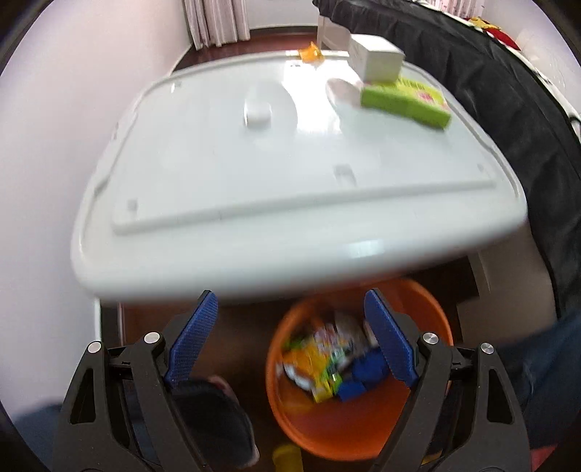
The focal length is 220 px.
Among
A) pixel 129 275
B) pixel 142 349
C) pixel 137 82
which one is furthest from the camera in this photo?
pixel 137 82

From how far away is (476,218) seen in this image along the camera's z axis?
184 mm

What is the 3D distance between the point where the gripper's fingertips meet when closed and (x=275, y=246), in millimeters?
51

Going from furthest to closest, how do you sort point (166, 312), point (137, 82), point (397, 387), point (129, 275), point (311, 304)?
point (137, 82), point (166, 312), point (397, 387), point (311, 304), point (129, 275)

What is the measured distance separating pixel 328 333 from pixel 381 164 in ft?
1.008

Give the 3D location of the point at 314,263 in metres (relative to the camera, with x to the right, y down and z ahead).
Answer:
(0.017, 0.021, 0.168)

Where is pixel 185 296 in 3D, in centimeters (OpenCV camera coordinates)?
(-8.8, 4.9, 16.3)

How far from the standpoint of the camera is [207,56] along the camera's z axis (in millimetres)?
1191

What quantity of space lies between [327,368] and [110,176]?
1.493ft

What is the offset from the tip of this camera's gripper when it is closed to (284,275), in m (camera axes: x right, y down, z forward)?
(-0.006, -0.006, 0.035)

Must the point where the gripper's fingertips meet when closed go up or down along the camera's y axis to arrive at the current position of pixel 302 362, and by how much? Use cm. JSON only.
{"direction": "down", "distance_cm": 14.8}

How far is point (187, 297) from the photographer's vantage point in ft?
0.537

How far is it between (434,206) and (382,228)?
7.4cm

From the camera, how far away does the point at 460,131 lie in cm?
26.1

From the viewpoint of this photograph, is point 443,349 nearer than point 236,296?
Yes

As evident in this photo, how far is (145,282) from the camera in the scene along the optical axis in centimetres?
15.8

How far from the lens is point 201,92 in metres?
0.290

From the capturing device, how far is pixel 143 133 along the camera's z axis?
0.251 meters

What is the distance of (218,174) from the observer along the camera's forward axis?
0.687 feet

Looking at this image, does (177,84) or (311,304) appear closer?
(311,304)

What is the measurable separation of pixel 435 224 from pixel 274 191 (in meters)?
0.156

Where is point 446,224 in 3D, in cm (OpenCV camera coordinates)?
(15.1, -1.1, 18.1)

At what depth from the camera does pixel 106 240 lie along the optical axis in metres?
0.176

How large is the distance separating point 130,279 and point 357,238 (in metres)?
0.200

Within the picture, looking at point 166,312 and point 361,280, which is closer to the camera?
point 361,280

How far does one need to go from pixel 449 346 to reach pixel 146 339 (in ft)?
0.382

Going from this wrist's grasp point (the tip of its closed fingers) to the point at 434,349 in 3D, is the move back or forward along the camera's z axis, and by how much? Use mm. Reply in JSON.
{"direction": "back", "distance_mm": 69}
